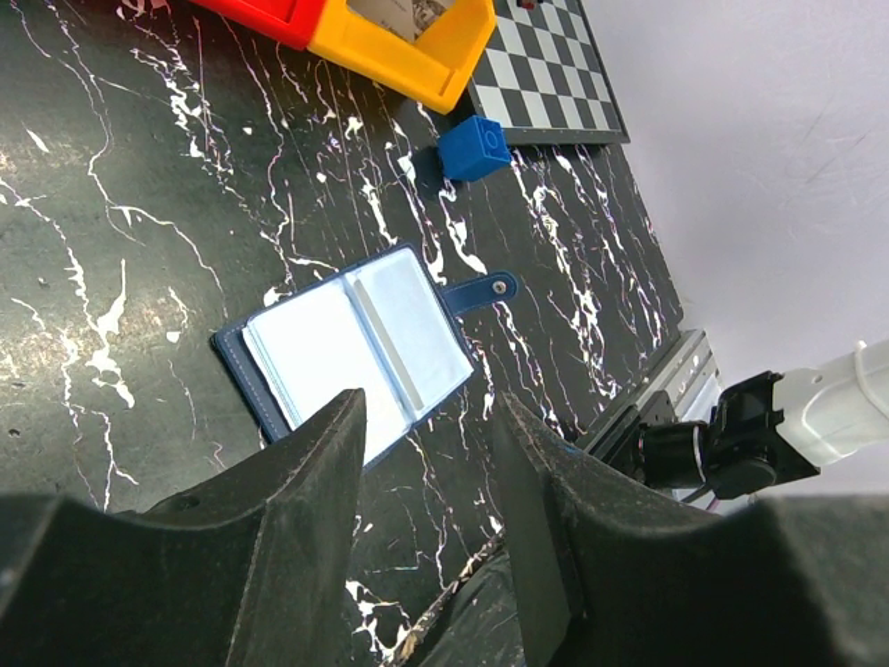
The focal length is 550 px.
The sideways correction needed to align the end effector with the small blue block at pixel (x=474, y=149) is 3.0 cm to the right.
In the gripper's forward direction, the gap from the tips to the small blue block at pixel (x=474, y=149) measures 27.1 cm.
The gripper's remaining advance to be level with the yellow bin at pixel (x=431, y=70) is 28.0 cm.
